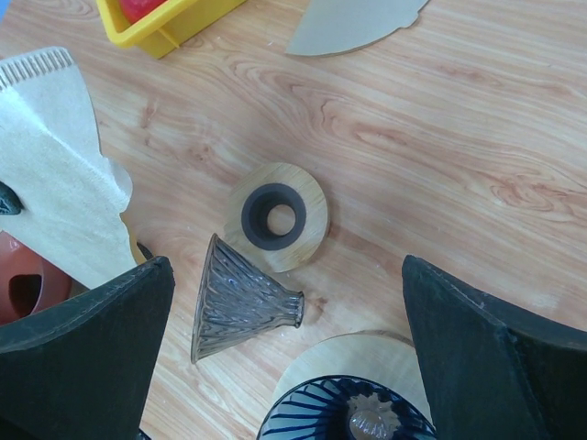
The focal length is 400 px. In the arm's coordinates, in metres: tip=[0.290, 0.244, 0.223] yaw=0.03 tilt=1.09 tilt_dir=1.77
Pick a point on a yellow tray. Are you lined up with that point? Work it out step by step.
Yellow tray: pixel (182, 17)
Where the gripper would land if lowered straight down: (357, 281)
Offset right in the picture ≈ -0.165 m
Offset up in the picture ≈ 0.271 m
Picture right, in the arm's axes = (cos(yaw), sin(yaw)) = (cos(0.03), sin(0.03)) = (1.000, 0.030)
Picture up, in the arm's axes = (-sin(yaw), cos(yaw)) = (-0.030, 1.000)
Move = offset right · picture right + offset up · picture up = -0.165 · (1.000, 0.030) + 0.271 · (-0.030, 1.000) = (-0.173, 0.266) m
New position = tip + move = (0.290, 0.244) + (-0.173, 0.266) = (0.117, 0.510) m
Length of the move = √((-0.173)² + 0.266²) = 0.317 m
Lined up (within 0.02 m)? 0.317 ≥ 0.02, so no
